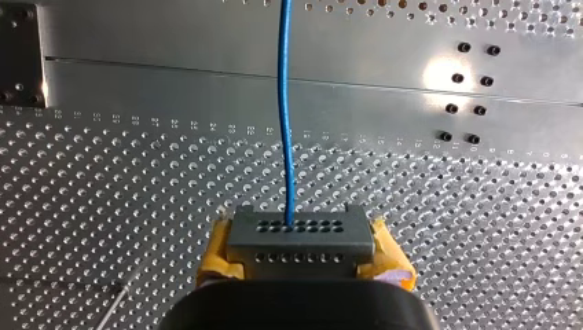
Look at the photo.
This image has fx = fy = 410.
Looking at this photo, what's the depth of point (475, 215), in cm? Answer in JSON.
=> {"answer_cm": 47.0}
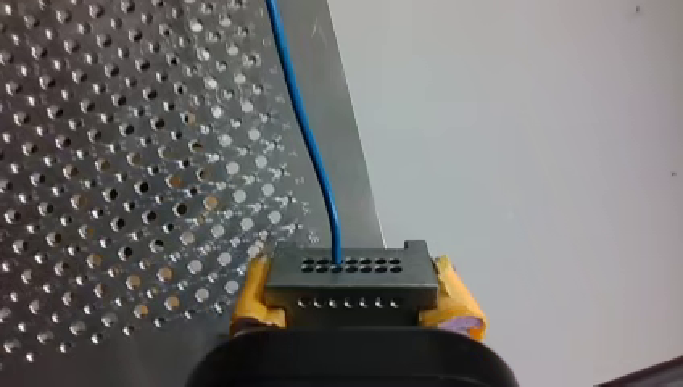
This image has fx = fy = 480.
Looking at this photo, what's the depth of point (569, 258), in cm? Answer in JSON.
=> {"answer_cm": 40.9}
